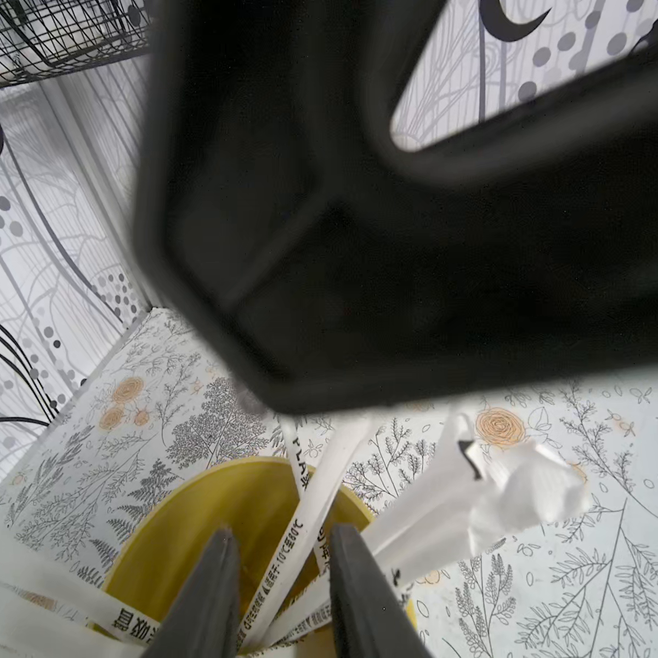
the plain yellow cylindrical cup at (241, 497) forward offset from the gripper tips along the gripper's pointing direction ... 6 cm
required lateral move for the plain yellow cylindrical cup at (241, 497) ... Left
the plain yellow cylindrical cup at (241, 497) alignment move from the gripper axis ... Left 2 cm, down 6 cm
